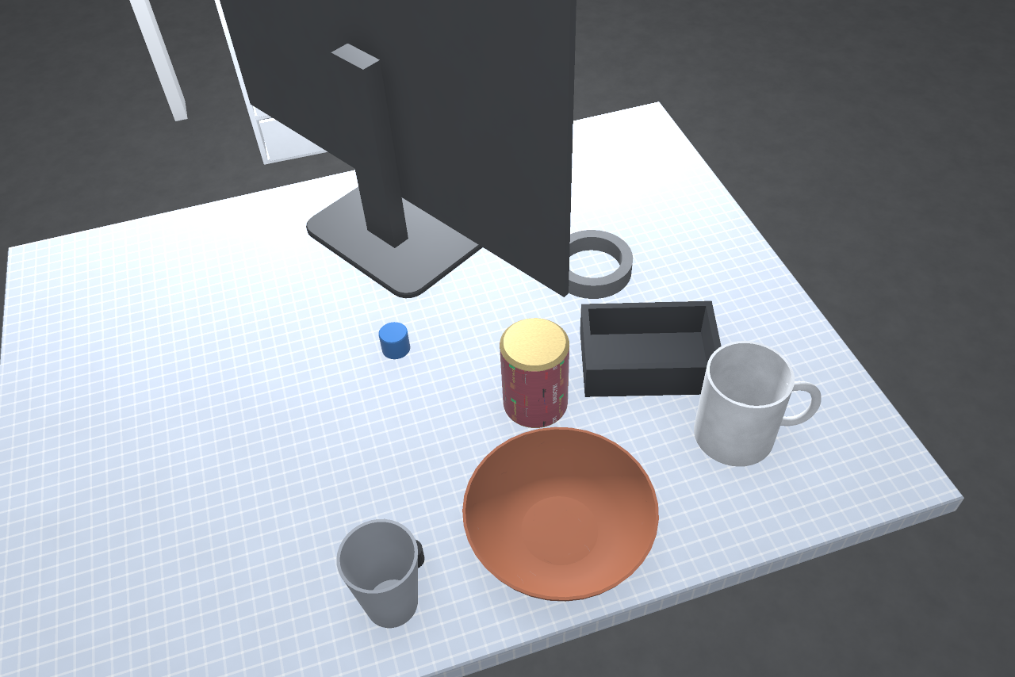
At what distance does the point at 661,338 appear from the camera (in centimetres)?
107.0

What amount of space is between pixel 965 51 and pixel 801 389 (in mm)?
2476

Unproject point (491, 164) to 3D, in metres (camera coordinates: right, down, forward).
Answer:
(-0.018, -0.189, 0.961)

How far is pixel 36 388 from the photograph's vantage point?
1.06m

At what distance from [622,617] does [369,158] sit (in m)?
0.61

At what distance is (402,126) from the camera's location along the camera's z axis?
1.04m

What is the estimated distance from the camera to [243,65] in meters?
1.23

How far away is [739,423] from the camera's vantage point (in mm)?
896

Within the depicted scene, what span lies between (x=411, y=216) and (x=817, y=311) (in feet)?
1.80

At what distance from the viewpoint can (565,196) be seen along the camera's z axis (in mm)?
903

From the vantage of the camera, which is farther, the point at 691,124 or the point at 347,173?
the point at 691,124

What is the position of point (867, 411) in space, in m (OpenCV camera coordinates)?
(0.405, 0.082, 0.993)

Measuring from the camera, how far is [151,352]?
1087 mm

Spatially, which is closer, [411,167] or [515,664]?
[411,167]

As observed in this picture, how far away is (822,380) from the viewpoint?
1.02 metres

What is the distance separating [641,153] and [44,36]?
2.68 m

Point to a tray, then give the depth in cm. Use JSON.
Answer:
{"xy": [646, 344], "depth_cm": 106.5}

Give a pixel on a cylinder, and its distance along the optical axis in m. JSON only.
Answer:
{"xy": [394, 340], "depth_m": 1.045}

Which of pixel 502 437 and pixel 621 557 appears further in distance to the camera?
pixel 502 437
